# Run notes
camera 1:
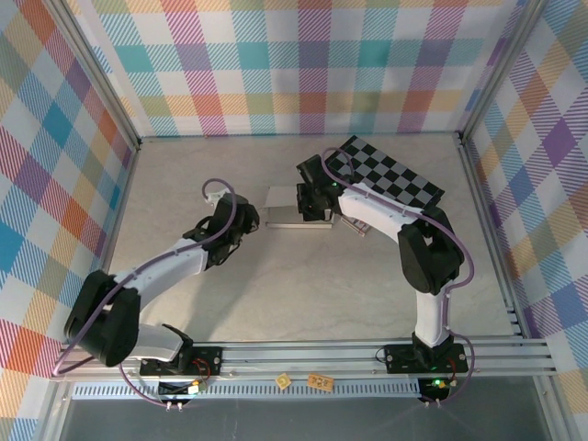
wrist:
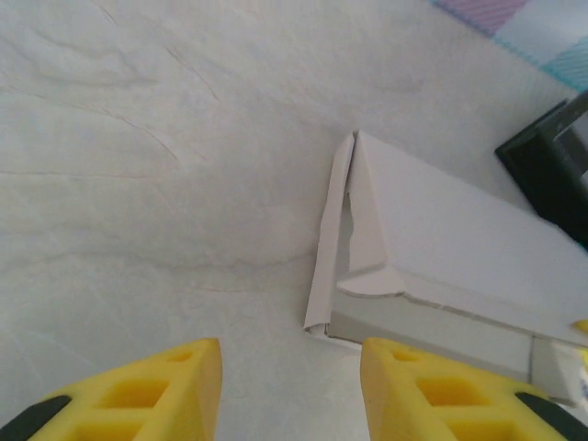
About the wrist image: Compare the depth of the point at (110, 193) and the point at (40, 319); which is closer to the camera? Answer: point at (40, 319)
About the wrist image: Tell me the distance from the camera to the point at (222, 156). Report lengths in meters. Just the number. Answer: 0.232
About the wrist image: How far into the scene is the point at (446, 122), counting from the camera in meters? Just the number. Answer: 0.331
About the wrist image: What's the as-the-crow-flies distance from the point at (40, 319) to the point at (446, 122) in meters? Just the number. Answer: 0.338
